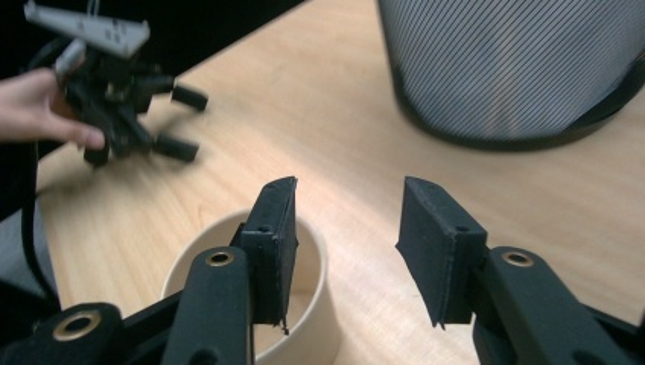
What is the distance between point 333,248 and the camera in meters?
0.24

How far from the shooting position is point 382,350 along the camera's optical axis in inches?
7.31

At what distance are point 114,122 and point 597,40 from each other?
14.75 inches

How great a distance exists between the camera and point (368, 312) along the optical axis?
0.20 meters

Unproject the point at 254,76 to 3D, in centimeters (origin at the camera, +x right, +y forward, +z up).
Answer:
(-9.1, 45.6, 14.8)

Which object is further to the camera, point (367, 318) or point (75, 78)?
point (75, 78)

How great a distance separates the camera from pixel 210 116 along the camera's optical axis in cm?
41.3

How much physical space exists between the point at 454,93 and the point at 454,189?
7.0 cm

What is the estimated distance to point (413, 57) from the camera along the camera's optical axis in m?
0.24

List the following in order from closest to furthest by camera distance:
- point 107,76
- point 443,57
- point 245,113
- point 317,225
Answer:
point 443,57
point 317,225
point 107,76
point 245,113

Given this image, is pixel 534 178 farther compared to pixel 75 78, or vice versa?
pixel 75 78

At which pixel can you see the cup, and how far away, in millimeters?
(315, 321), 132 millimeters

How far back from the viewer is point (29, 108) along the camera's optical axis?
29.9 cm

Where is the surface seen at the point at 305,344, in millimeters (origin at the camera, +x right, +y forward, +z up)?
(-6, 134, -65)

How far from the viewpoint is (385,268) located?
21.8 centimetres

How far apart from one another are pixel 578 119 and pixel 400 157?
0.13 m

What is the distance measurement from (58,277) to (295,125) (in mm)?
259

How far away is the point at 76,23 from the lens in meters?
0.28
